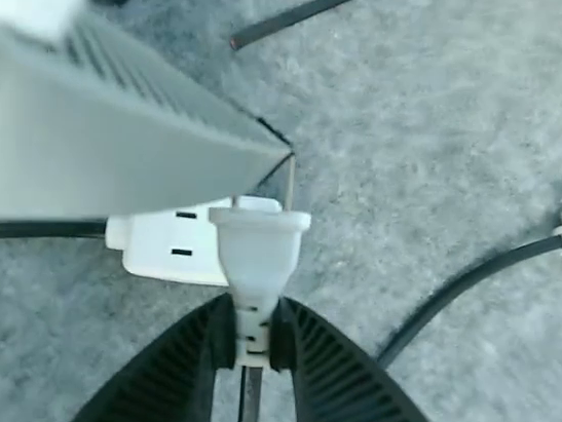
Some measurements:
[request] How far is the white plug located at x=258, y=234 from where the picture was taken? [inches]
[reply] 4.1 in
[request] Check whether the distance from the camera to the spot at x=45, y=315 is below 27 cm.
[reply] Yes
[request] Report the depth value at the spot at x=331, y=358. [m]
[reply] 0.100 m
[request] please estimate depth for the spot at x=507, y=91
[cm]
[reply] 19.2 cm
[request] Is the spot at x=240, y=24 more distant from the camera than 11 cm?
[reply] Yes
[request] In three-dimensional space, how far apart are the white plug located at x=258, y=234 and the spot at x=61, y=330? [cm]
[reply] 9.1 cm
